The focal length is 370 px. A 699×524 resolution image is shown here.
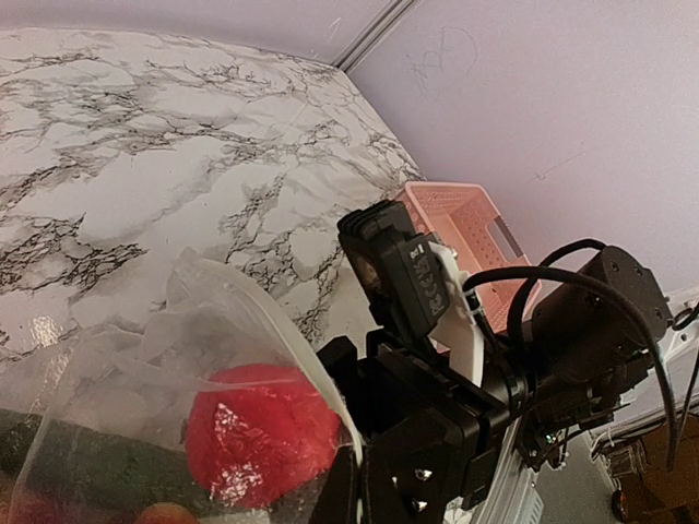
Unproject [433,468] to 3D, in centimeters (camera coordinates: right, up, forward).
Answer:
(3.0, -7.7, 12.6)

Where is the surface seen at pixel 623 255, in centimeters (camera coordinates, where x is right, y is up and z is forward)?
(14.6, 0.7, 16.6)

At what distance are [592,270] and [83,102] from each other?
1.371ft

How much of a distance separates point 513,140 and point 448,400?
613mm

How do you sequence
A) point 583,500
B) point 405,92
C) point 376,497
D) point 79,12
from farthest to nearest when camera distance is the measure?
point 405,92 → point 583,500 → point 79,12 → point 376,497

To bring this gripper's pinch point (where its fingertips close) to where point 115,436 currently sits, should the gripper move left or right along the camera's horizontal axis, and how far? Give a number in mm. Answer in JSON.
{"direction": "left", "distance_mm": 137}

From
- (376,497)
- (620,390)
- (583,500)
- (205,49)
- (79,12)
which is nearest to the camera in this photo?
(376,497)

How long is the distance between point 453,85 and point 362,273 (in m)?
0.64

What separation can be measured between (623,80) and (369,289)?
2.160 ft

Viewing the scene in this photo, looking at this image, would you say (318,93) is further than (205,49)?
Yes

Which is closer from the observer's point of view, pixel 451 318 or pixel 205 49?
pixel 451 318

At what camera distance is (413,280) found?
136mm

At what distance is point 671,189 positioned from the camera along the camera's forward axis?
479 mm

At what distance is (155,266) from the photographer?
0.25 metres

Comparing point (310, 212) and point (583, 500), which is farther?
point (583, 500)

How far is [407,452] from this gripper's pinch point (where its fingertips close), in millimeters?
41

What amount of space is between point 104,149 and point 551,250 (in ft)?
2.30

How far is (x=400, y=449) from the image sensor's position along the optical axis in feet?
0.42

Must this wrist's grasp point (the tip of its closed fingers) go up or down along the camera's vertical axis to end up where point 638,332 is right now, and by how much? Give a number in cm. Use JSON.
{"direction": "up", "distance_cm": 2.4}

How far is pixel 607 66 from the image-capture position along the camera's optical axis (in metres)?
0.48

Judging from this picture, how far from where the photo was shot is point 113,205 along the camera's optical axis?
0.24 m

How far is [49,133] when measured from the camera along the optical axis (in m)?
0.22

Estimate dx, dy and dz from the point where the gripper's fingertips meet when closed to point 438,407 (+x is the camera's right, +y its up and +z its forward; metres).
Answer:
(0.032, -0.003, 0.047)

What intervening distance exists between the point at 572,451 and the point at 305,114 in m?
0.74

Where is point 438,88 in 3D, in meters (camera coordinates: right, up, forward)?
(0.163, 0.359, 0.663)

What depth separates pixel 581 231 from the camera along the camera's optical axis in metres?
0.59

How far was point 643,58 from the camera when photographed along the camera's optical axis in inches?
17.24
